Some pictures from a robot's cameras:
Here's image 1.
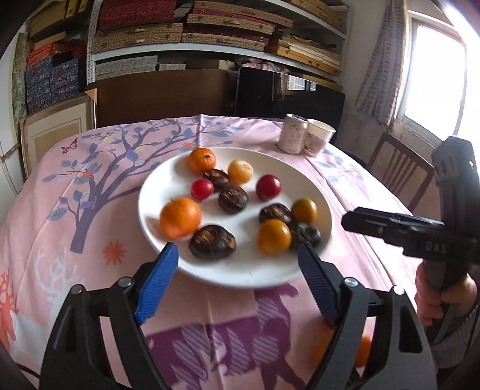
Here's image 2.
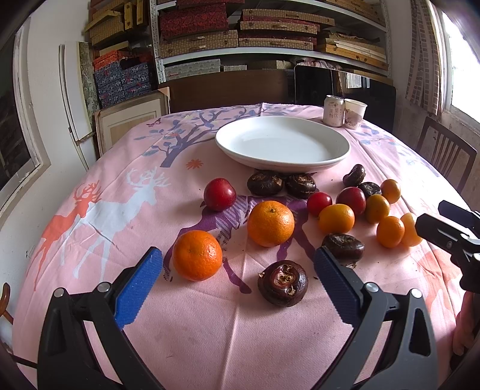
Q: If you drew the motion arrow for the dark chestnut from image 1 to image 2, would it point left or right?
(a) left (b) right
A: (b) right
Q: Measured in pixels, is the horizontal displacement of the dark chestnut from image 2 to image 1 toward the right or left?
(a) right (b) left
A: (b) left
